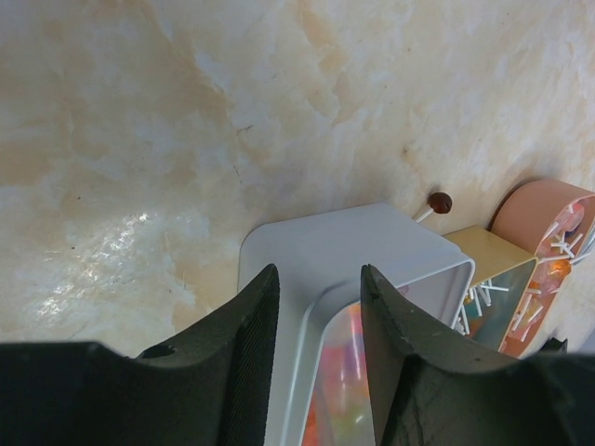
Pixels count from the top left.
For this image, is the camera closer to the pale grey rectangular tub at 338,237 or not, when compared with point 558,244?
Options: No | Yes
Yes
For this image, is the camera closer to the salmon oval dish at 537,200 or not, when compared with the beige marbled counter at 105,139?
Options: No | Yes
No
For this image, is the camera closer to the gold box at 487,251 or not, when compared with point 480,79?
Options: Yes | No
No
For this image, is the camera closer to point 518,171 or not, when compared with point 274,290?
Options: Yes | No
No
